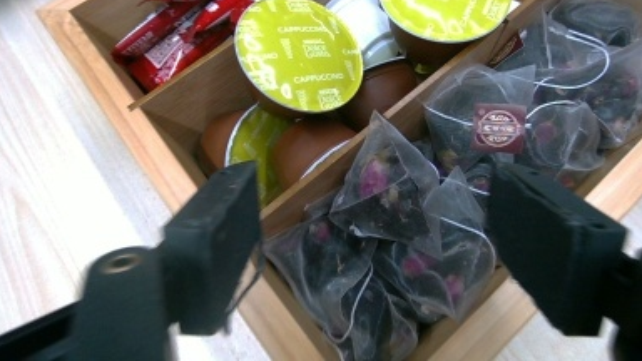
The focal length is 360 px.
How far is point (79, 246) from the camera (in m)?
0.197
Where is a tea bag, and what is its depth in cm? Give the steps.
Location: (393, 176)
Endpoints: (381, 238), (419, 153)
Size in pixels = sqrt((419 - 381)^2 + (238 - 153)^2) = 93 px
Real size ≈ 3.5 cm
Distance from the camera = focal length * real size / size in pixels = 360 * 3.5 / 93 = 13.5 cm
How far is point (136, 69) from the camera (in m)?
0.190
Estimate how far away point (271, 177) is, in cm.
17.2
